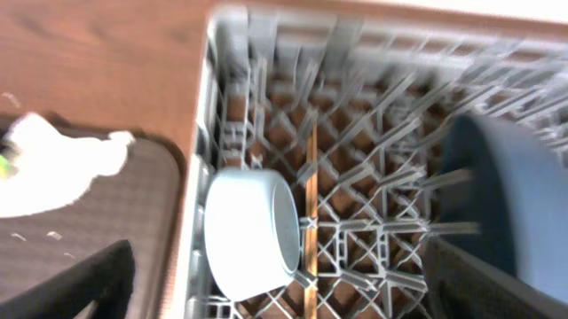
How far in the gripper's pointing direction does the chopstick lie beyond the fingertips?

0.194 m

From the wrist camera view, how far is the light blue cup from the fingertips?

0.130 m

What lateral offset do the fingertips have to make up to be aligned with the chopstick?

right: 0.031 m

